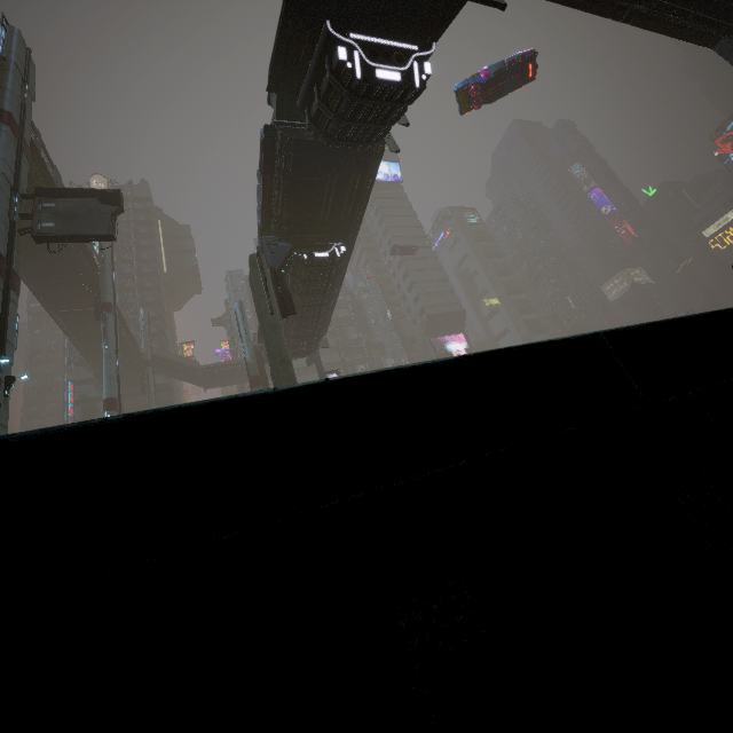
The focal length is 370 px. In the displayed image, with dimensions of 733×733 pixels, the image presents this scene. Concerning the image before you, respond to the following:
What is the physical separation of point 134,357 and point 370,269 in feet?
154

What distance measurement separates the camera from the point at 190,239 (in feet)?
235

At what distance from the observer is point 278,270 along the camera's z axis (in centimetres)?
1894

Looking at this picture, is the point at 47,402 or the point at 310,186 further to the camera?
the point at 47,402

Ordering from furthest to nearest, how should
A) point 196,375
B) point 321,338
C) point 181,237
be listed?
point 181,237, point 196,375, point 321,338

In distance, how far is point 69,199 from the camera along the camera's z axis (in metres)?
18.3

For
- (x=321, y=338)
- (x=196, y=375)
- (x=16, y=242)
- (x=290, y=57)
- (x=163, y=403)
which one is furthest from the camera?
(x=163, y=403)

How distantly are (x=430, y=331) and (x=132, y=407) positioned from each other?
5012 cm

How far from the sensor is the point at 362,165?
17891 mm

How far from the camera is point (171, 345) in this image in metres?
62.2

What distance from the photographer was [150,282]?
60500 millimetres

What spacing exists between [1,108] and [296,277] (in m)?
16.1

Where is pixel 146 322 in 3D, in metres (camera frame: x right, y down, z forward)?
(-28.71, -5.74, 47.72)

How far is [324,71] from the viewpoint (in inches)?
481

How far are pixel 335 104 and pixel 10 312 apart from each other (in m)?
15.5

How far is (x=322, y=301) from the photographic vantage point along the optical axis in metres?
24.9

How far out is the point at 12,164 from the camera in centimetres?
1756

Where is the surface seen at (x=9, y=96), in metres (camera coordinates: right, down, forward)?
(-18.25, -13.80, 18.75)

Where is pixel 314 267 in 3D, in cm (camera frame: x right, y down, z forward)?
(-304, -578, 2138)

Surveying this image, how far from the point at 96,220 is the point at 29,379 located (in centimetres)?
7868

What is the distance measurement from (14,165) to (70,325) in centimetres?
2469

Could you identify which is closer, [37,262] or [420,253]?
[37,262]

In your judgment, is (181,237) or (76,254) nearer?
(76,254)
